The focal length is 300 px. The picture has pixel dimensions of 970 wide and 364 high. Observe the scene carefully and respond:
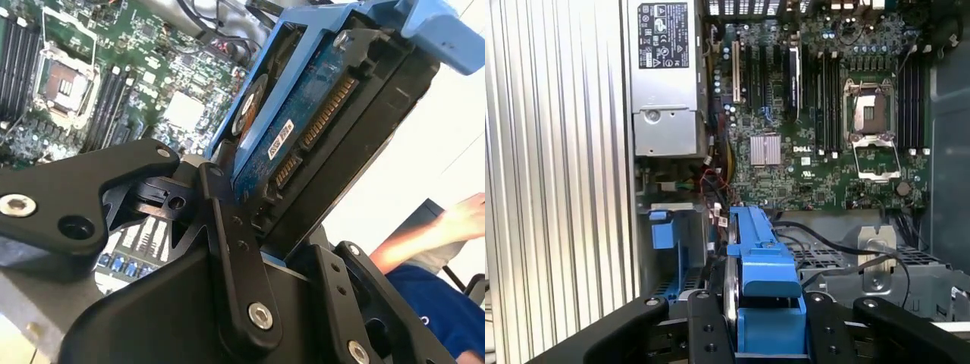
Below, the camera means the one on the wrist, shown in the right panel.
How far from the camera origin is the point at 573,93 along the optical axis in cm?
46.0

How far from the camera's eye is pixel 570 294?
0.48 metres

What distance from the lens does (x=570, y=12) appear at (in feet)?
1.48

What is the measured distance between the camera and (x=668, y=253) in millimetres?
412

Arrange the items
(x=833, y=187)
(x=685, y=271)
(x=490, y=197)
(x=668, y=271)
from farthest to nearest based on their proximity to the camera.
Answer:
(x=490, y=197)
(x=833, y=187)
(x=668, y=271)
(x=685, y=271)

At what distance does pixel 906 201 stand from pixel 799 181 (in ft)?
0.56

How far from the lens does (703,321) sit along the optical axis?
3.28 inches

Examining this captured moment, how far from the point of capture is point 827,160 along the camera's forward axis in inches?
17.32

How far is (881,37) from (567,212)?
0.55m

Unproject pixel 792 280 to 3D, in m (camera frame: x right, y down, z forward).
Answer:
(0.019, 0.029, 0.088)

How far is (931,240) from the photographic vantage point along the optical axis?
44.7cm

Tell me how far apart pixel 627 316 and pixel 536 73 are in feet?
1.67

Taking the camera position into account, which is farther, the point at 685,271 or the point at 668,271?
the point at 668,271

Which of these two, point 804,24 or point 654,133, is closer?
point 654,133

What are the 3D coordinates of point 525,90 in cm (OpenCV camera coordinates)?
(-32.1, -14.7, 46.3)

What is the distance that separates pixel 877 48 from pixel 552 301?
0.64 meters

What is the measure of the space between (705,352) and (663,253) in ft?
1.15

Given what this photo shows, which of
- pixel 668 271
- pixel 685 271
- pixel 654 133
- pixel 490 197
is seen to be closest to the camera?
pixel 654 133

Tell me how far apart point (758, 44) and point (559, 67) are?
31.0 cm

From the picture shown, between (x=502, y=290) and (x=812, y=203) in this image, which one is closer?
(x=812, y=203)

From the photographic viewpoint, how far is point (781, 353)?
0.284ft

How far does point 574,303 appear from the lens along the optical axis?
1.571 feet

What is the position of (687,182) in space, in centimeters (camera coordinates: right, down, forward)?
(-5.3, -0.2, 38.5)
